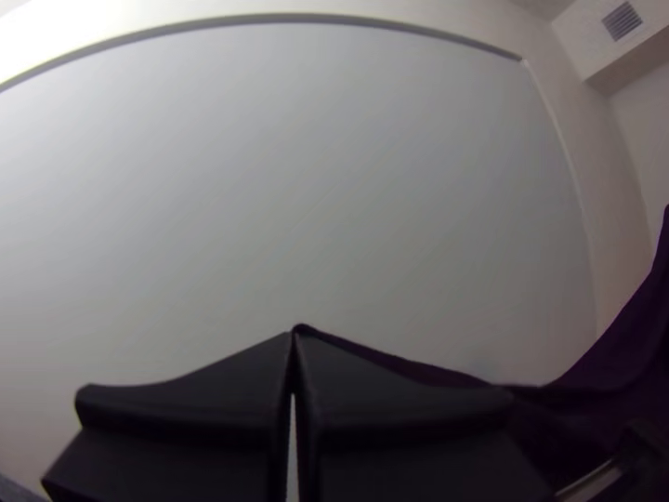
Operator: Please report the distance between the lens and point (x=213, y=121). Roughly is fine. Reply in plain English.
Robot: Point (x=213, y=121) appears at a camera distance of 55 centimetres.
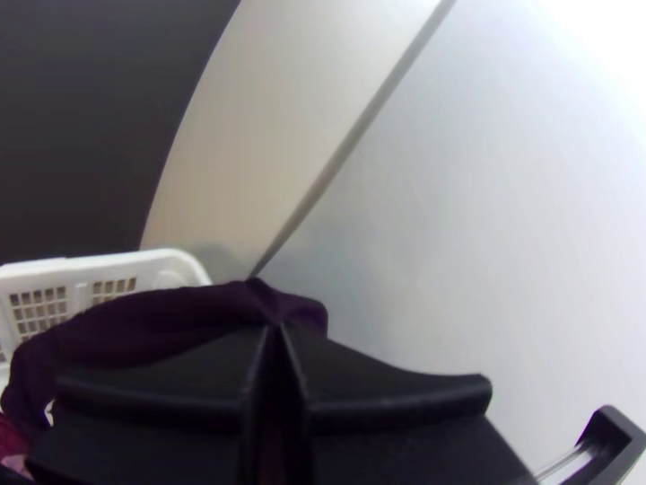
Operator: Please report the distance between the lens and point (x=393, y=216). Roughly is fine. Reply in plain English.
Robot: Point (x=393, y=216) appears at a camera distance of 52 centimetres.
